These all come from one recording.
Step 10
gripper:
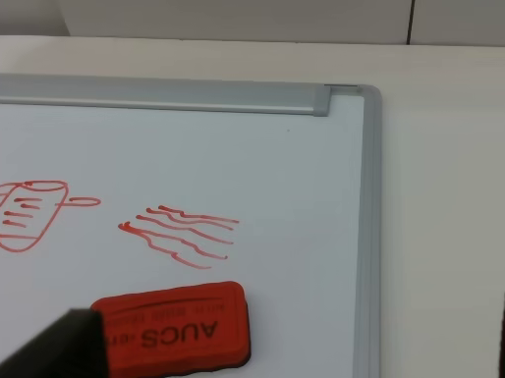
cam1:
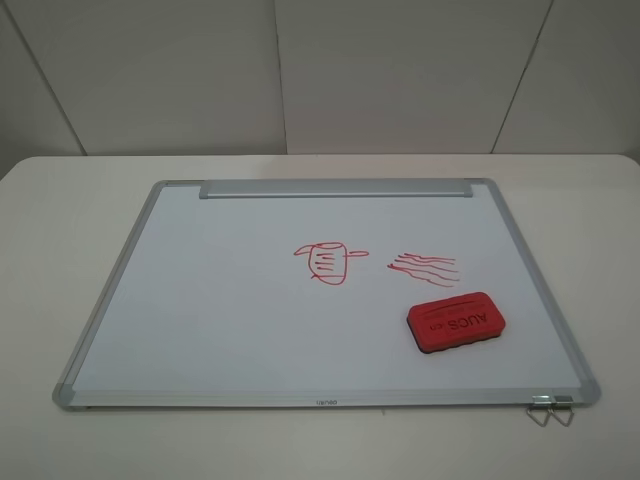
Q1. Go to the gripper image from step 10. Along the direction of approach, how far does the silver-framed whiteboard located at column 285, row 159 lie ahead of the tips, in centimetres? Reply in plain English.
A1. Approximately 40.3 cm.

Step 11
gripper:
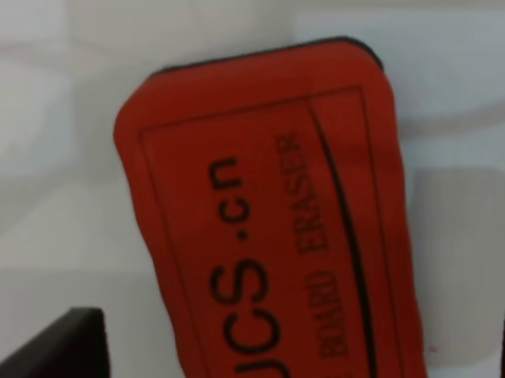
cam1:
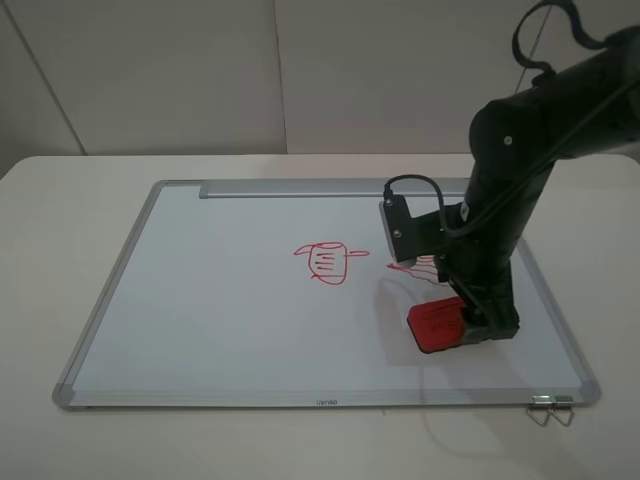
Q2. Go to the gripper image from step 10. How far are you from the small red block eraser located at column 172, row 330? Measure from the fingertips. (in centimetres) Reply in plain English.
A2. That's about 28.3 cm.

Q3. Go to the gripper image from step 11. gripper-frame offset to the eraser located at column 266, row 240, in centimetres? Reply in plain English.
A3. 0.8 cm left, 1.6 cm up and 1.0 cm forward.

